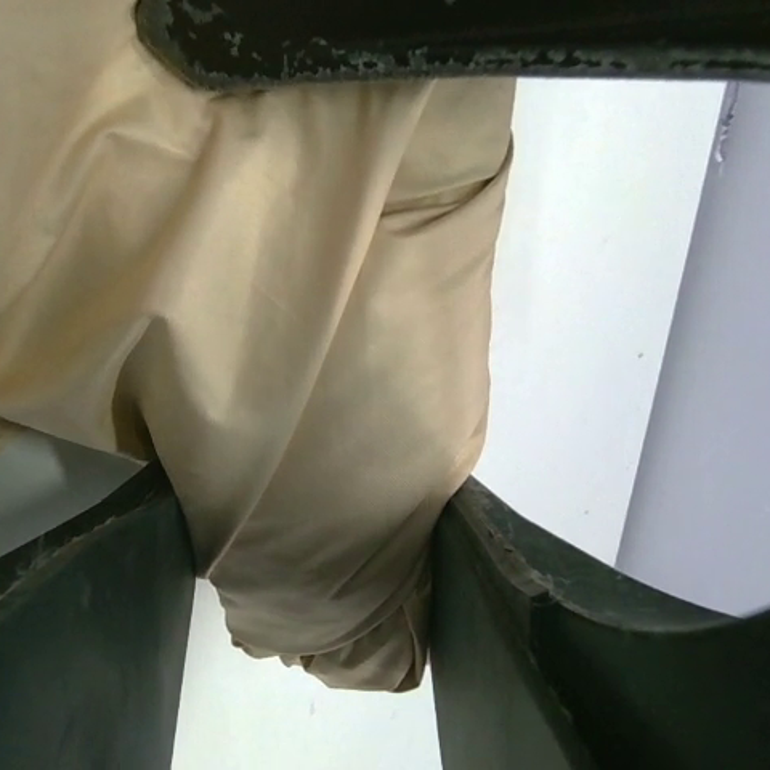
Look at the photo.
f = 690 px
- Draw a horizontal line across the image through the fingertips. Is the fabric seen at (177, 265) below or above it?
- Above.
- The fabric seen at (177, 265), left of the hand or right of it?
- Left.
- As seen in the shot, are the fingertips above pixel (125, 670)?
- Yes.
